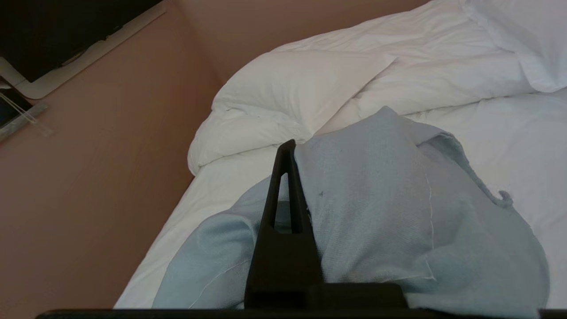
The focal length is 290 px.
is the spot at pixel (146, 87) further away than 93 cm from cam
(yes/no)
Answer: yes
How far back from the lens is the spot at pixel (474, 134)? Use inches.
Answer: 31.9 in.
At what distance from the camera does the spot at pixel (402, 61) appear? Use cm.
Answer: The depth is 105.1 cm.
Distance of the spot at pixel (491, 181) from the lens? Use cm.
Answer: Its depth is about 69.2 cm.
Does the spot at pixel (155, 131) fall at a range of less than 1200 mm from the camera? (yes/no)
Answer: no
